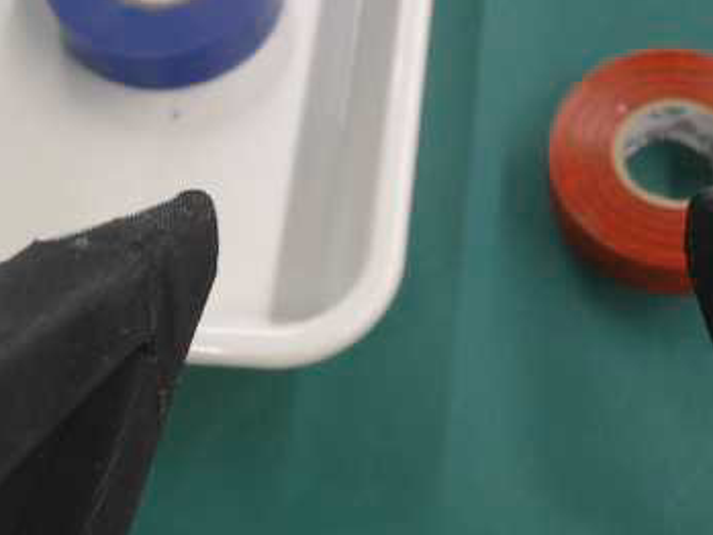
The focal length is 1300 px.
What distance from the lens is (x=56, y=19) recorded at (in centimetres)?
41.2

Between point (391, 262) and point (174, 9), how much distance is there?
0.403 feet

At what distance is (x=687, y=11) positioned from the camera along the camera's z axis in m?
0.417

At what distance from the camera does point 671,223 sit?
1.194ft

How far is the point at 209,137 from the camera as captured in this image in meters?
0.410

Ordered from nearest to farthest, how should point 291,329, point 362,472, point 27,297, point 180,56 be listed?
point 27,297
point 291,329
point 362,472
point 180,56

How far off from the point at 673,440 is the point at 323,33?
0.172 metres

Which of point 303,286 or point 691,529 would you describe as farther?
point 303,286

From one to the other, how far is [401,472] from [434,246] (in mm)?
69

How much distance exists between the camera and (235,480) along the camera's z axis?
362 mm

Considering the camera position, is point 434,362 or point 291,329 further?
point 434,362

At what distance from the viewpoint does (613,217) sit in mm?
366

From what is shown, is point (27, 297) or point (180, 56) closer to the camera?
point (27, 297)

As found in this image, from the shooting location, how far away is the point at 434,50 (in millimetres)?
419

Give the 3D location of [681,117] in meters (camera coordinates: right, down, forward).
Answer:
(0.098, -0.045, 0.385)

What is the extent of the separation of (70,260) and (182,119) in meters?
0.284

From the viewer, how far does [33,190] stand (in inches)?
15.99

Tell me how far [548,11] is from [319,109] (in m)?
0.083

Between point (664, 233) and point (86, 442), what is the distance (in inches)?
9.94

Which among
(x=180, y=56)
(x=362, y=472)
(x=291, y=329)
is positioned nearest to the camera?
(x=291, y=329)

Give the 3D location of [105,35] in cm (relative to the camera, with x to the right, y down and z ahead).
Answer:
(-7.8, -7.2, 40.4)

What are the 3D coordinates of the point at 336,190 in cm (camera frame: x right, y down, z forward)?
(-0.6, -2.3, 39.7)

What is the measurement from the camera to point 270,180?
0.402 metres
